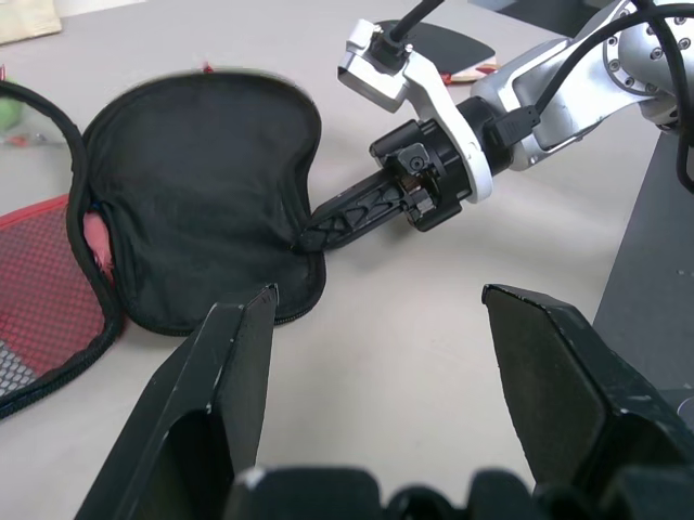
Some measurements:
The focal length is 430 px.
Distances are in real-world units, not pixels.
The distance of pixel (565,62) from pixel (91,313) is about 28 cm.
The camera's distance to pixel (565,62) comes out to 22 cm.
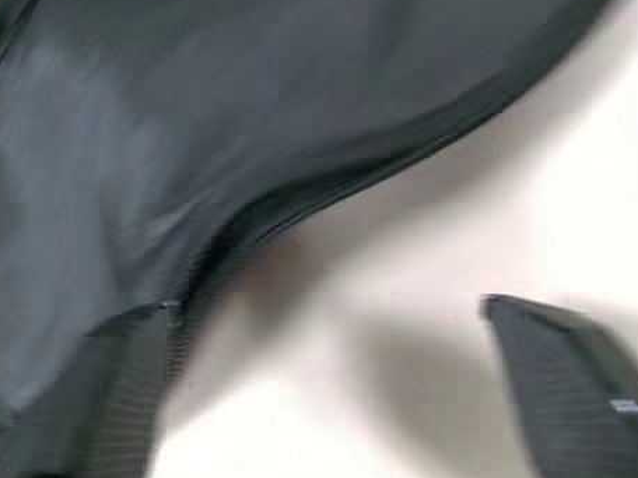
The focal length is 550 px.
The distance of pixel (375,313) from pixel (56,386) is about 9 cm.
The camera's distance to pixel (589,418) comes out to 7 cm.
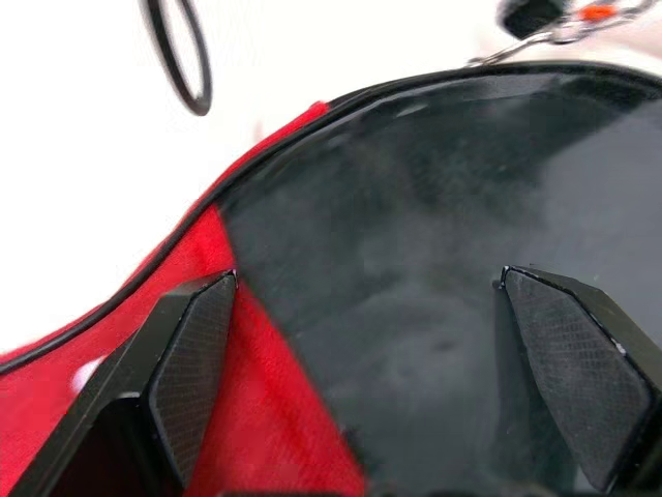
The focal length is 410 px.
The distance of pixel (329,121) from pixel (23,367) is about 10 cm.
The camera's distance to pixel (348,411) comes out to 9 cm.
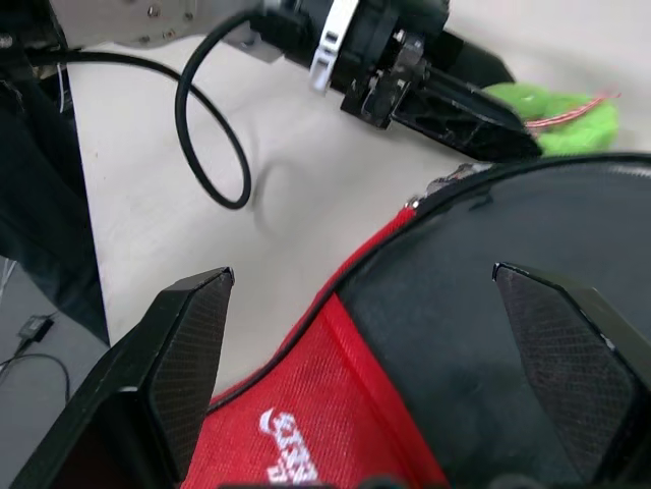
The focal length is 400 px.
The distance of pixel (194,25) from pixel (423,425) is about 20 cm.
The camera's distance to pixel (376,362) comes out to 15 cm.
